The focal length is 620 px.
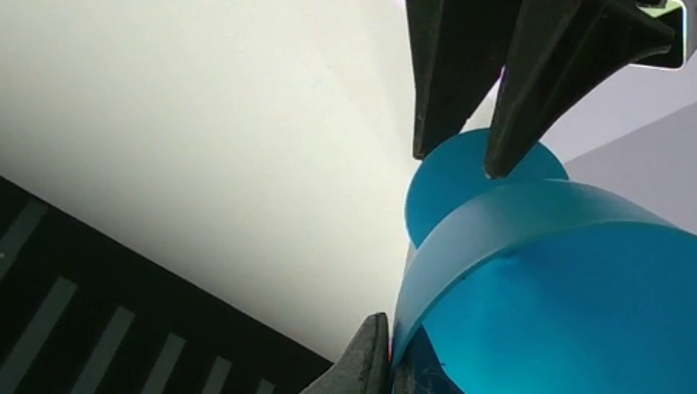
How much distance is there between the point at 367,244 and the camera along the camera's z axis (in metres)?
1.232

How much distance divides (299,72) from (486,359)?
0.822 meters

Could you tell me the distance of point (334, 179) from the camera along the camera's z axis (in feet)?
3.651

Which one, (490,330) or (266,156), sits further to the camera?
(266,156)

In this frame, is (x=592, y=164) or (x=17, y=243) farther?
(x=17, y=243)

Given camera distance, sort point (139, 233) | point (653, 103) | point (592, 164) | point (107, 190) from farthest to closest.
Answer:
1. point (139, 233)
2. point (107, 190)
3. point (592, 164)
4. point (653, 103)

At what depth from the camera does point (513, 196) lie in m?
0.142

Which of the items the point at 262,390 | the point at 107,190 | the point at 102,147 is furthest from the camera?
the point at 262,390

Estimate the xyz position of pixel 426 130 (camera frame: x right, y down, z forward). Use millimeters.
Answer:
(34, -28, 269)

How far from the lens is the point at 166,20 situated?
95.7 centimetres

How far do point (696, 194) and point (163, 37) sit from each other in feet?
2.571

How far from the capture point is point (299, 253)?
4.306 feet

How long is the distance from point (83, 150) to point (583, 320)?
47.48 inches

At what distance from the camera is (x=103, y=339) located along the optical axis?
1.349m

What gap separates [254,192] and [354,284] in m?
0.316

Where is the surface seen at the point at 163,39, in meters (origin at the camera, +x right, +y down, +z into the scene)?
(-0.271, -0.233, 0.985)

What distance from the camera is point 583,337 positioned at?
172mm

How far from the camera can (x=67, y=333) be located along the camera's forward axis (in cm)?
133.0

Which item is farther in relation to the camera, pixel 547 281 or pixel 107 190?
pixel 107 190

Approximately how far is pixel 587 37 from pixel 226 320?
1393 millimetres

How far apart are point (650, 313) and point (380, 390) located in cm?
9.8

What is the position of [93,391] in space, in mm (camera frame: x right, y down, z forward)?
(-522, 405, 1311)

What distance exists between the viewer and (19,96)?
3.822ft
